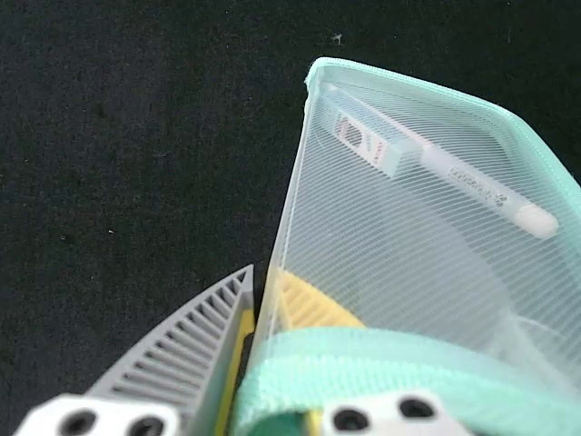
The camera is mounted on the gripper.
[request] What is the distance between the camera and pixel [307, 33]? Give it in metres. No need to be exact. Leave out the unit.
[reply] 0.21
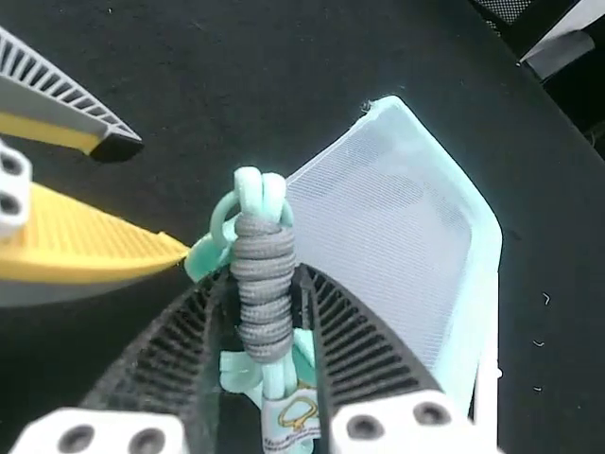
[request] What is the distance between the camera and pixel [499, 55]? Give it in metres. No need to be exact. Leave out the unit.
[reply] 0.40
